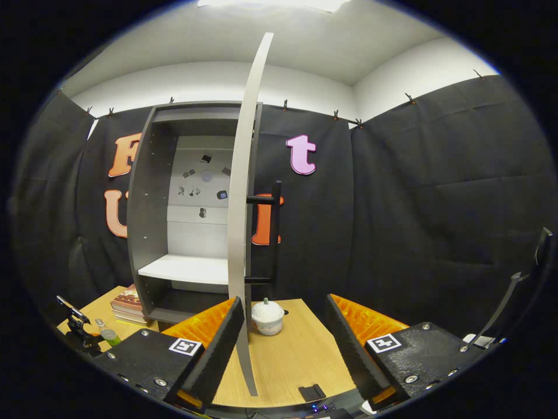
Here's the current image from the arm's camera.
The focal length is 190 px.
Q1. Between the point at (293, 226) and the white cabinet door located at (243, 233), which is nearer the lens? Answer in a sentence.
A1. For the white cabinet door located at (243, 233) versus the point at (293, 226), closer to the camera is the white cabinet door located at (243, 233).

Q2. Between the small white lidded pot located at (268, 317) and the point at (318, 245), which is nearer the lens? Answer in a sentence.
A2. For the point at (318, 245) versus the small white lidded pot located at (268, 317), closer to the camera is the small white lidded pot located at (268, 317).

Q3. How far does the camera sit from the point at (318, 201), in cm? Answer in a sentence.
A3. The point at (318, 201) sits 99.4 centimetres from the camera.

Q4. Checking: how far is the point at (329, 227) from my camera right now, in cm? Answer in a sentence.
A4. From where the picture was taken, the point at (329, 227) is about 100.4 centimetres away.

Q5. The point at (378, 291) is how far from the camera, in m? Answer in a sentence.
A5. The point at (378, 291) is at a depth of 0.871 metres.

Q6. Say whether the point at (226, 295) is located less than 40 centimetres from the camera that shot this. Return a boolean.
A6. false

